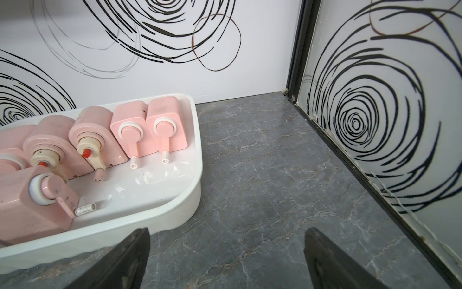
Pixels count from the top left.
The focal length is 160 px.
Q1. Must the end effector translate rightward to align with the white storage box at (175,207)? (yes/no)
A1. no

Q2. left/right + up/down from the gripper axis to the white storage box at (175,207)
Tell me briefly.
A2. Go 5.1 cm left and 3.4 cm down.

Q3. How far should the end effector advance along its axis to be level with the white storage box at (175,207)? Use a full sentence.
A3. Along the gripper's pointing direction, the white storage box at (175,207) lies ahead of the fingertips by 5.1 cm.

